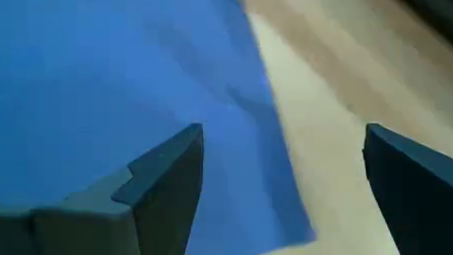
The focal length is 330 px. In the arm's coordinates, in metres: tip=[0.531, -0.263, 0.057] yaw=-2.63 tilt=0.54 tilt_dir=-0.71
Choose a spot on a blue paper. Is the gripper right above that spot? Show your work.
Blue paper: pixel (83, 52)
Going straight down, the gripper lands at: (301, 137)
Gap right in the picture ≈ -0.129 m
Gap up in the picture ≈ 0.050 m
Picture right, in the arm's axes = (cos(yaw), sin(yaw)) = (cos(-2.63), sin(-2.63)) = (-0.872, -0.490)
Picture up, in the arm's axes = (-sin(yaw), cos(yaw)) = (0.490, -0.872)
Move = gap right × picture right + gap up × picture up = -0.129 × (-0.872, -0.490) + 0.050 × (0.490, -0.872) = (0.137, 0.020) m
New position = tip + move = (0.531, -0.263) + (0.137, 0.020) = (0.668, -0.243) m
Distance to move = √(0.137² + 0.020²) = 0.138 m
Lined up (within 0.02 m)? 0.138 ≥ 0.02, so no
